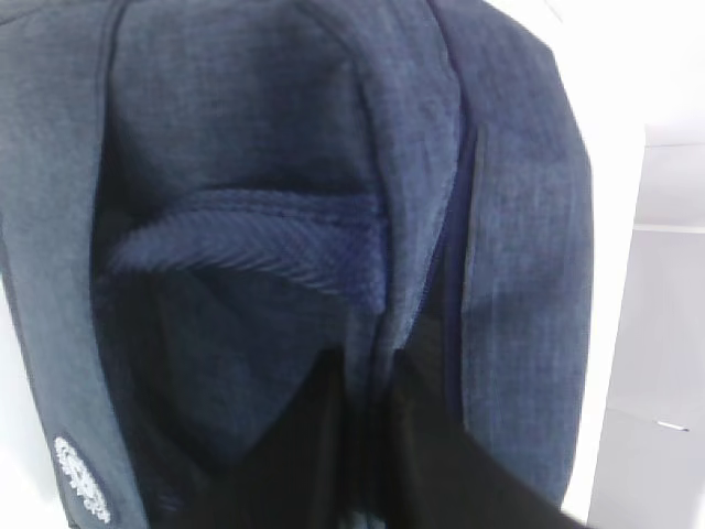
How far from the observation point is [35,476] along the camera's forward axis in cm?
23.9

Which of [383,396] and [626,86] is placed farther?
[626,86]

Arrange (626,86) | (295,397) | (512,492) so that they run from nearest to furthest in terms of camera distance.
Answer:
1. (512,492)
2. (295,397)
3. (626,86)

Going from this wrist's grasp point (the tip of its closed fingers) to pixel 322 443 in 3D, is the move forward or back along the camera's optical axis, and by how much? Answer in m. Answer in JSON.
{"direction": "back", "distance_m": 0.040}

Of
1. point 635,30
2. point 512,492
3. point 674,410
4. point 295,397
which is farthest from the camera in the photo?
point 674,410

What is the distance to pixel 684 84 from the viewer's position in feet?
1.948

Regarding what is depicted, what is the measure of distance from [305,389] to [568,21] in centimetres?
54.4

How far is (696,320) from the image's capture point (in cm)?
101.3

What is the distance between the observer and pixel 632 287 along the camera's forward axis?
3.618ft

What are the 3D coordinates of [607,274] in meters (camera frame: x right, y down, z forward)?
(0.306, 0.034, 0.656)

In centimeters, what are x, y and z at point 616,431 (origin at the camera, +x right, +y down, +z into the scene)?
(49.6, 34.8, 102.9)

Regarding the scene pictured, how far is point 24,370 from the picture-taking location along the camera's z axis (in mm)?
233

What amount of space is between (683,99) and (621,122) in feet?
0.223

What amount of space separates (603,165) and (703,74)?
0.129 meters

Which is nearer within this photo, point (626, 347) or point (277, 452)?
point (277, 452)

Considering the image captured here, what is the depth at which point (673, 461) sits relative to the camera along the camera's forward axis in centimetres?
95.3

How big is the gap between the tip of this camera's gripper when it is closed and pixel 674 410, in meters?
1.088

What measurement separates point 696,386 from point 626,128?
591mm

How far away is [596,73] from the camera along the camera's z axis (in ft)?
1.928

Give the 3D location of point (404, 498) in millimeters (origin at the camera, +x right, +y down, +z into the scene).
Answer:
(7, 32, 70)

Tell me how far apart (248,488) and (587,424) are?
67.7 cm

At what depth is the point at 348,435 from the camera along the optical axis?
9.5cm

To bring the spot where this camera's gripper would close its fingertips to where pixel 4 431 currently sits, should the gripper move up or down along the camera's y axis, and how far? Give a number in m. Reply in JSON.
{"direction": "down", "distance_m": 0.046}

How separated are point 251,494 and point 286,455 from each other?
0.010 metres

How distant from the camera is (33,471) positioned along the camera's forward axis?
0.238 meters

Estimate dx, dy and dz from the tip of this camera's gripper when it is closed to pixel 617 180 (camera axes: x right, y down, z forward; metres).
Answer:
(0.313, -0.111, 0.531)

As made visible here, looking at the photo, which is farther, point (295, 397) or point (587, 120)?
point (587, 120)
